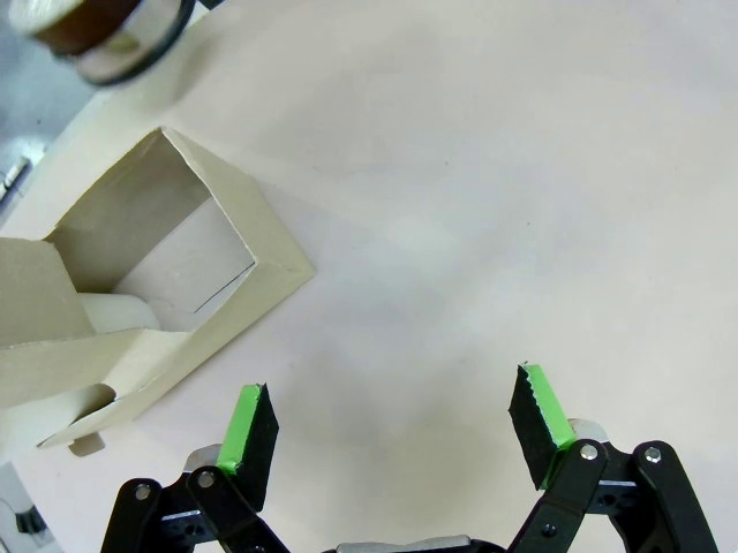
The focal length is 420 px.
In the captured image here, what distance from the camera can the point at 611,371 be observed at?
0.218 m

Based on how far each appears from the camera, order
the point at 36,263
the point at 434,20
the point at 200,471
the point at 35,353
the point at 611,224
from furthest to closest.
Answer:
the point at 434,20 → the point at 611,224 → the point at 36,263 → the point at 35,353 → the point at 200,471

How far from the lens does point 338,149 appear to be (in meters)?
0.251

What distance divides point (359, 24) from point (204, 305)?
22.0 cm

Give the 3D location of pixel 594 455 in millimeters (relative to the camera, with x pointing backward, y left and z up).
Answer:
(-84, -54, -41)

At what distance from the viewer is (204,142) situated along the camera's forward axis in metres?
0.267

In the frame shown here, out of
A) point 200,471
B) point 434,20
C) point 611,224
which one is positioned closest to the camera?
point 200,471

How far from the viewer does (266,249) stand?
186 mm

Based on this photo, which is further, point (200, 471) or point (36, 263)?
point (36, 263)

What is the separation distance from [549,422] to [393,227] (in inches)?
6.41

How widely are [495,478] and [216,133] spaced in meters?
0.290

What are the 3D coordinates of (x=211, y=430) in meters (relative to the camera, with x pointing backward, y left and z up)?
(-0.254, 0.105, -0.099)

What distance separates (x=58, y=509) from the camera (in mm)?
276

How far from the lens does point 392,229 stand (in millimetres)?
243

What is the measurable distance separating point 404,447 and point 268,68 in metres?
0.267

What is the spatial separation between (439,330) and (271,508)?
0.162 m

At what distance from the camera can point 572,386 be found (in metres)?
0.222

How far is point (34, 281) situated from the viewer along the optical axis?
0.460 ft

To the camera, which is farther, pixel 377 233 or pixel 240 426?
pixel 377 233

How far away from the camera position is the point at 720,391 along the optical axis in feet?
0.668

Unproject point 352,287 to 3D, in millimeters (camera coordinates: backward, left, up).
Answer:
(-245, 10, -3)

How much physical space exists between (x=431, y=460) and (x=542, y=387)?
141mm

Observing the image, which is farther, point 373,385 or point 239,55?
point 239,55
